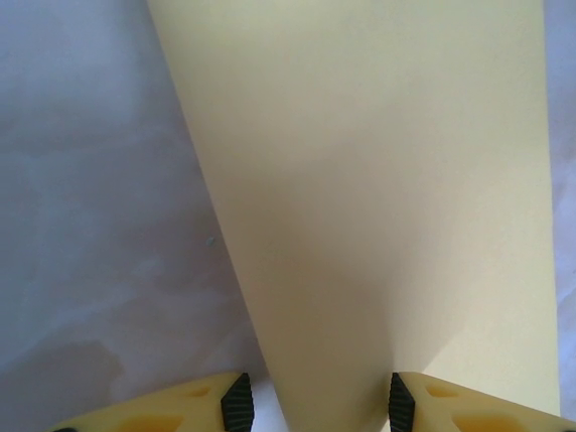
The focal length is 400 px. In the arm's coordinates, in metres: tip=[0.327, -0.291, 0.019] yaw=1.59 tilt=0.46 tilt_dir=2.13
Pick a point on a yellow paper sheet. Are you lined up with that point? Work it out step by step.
Yellow paper sheet: at (370, 135)
Spot straight below the gripper: (311, 379)
Error right in the picture ≈ 0.012 m
Error up in the picture ≈ 0.058 m
Picture right, in the arm's axes = (cos(yaw), sin(yaw)) = (cos(1.59), sin(1.59)) = (-0.019, 1.000)
Picture up, in the arm's axes = (-sin(yaw), cos(yaw)) = (-1.000, -0.019)
Move = error right × picture right + error up × picture up = 0.012 × (-0.019, 1.000) + 0.058 × (-1.000, -0.019) = (-0.058, 0.011) m
New position = tip + move = (0.327, -0.291) + (-0.058, 0.011) = (0.269, -0.280) m
Distance to move = √((-0.058)² + 0.011²) = 0.059 m
Lined up (within 0.02 m)? 0.059 ≥ 0.02, so no
